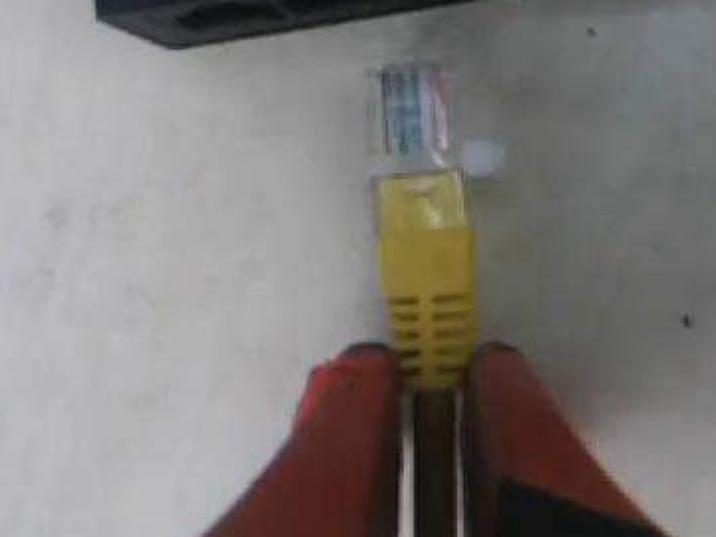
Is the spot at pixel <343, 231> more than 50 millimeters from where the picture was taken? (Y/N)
Y.
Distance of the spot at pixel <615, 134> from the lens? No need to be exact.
125 millimeters.
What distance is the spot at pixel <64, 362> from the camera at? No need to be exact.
140 millimeters.
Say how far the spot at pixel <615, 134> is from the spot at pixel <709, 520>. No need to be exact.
49 millimeters.
